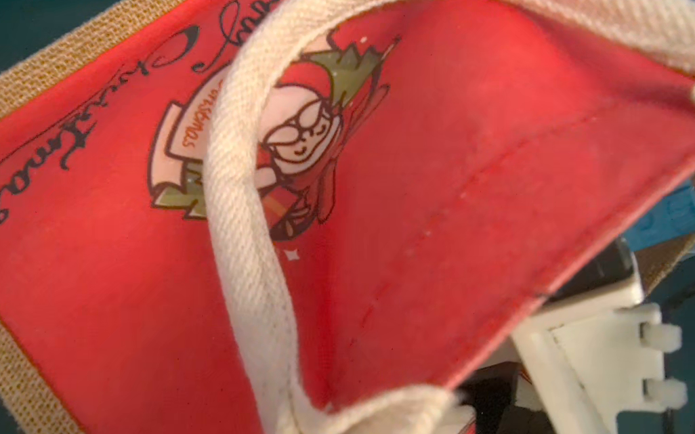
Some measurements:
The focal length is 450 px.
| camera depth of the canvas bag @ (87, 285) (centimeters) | 14 |
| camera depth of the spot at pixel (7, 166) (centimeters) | 17 |
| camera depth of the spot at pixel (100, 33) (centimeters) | 20 |
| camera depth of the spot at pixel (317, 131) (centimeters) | 14 |
